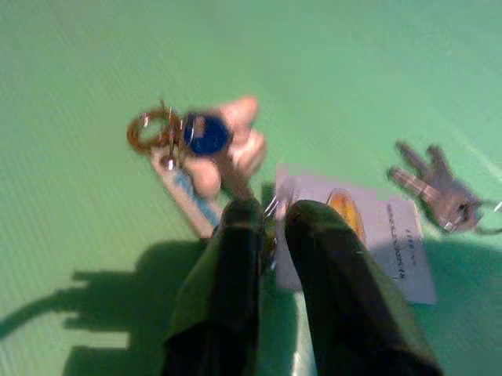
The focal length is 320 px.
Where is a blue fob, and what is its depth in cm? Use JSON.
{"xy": [205, 135], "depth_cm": 12.9}
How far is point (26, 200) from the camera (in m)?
0.13
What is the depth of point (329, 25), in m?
0.21
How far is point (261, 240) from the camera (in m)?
0.08
